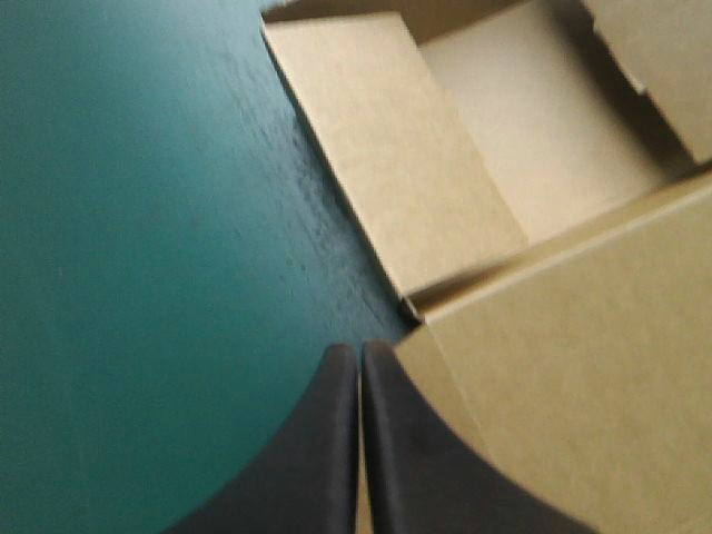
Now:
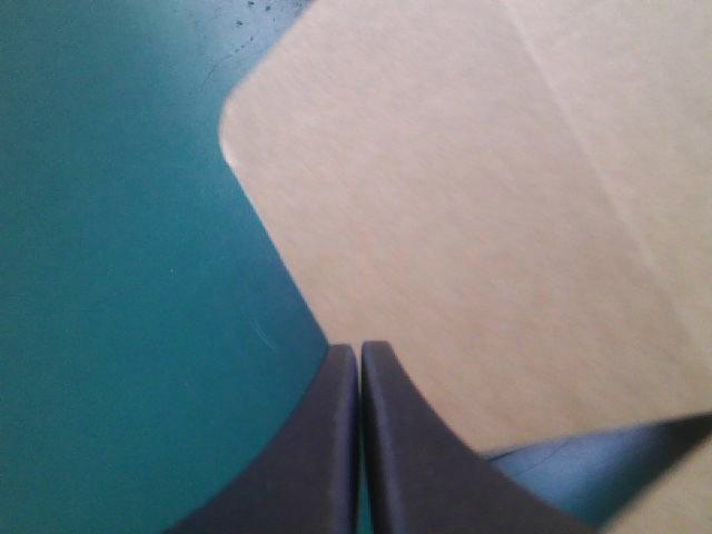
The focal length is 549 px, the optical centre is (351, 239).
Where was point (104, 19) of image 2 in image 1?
[186, 293]
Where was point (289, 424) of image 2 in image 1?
on the gripper
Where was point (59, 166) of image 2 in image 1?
[164, 409]
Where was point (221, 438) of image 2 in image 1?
out of view
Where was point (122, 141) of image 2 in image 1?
[208, 392]
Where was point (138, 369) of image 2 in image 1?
out of view
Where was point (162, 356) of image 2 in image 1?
out of view
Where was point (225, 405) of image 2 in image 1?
out of view
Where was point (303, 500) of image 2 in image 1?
on the gripper
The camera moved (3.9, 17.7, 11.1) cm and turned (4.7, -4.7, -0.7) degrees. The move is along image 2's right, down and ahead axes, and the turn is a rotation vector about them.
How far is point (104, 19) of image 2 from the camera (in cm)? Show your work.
In image 1: (186, 293)
Lens distortion: small
Without the rotation = (186, 293) rotated by (-4.7, 4.7, 0.7) degrees = (232, 336)
Disparity in y = 336 - 19 = 317 px
Pixels from centre = 336 - 239 = 97 px
Depth = (focal length * move down - pixels from centre * move ahead) / disparity = (549 * 17.7 - 97 * 11.1) / 317 = (9717.3 - 1076.7) / 317 = 8640.6 / 317 = 27.3 cm
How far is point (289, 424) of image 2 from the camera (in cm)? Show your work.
In image 1: it moves with the camera, so can't triangulate
Estimated depth ~ 8.4 cm
